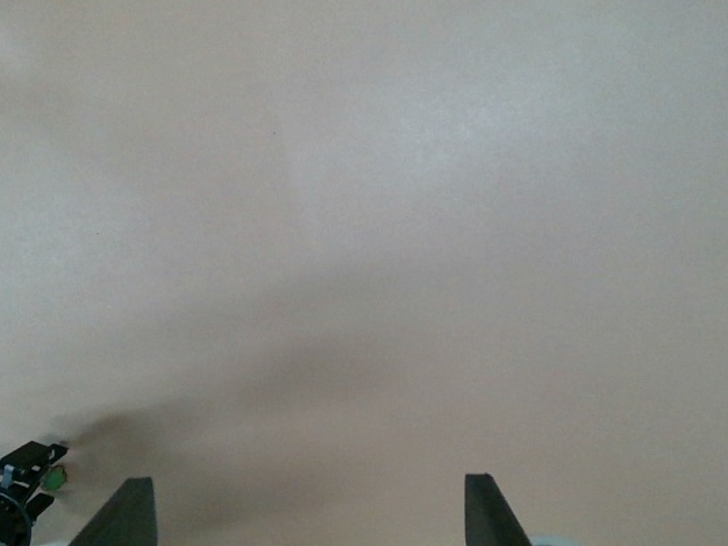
From this vantage point, how far off is pixel (608,499)?
=> Somewhere near 65.5 cm.
Quick sanity check: pixel (706,530) more than 40 cm out from the camera? Answer yes or no.
=> yes
Where along the depth axis is pixel (554,432), counting from the camera?
=> Roughly 64.5 cm from the viewpoint.
What distance is pixel (521,373) from the camera at?
=> The depth is 63.6 cm.
Tell me the distance from the viewpoint to pixel (604,460).
=> Roughly 64.9 cm from the viewpoint.
Give me the depth of pixel (453,18).
=> About 57.6 cm from the camera.
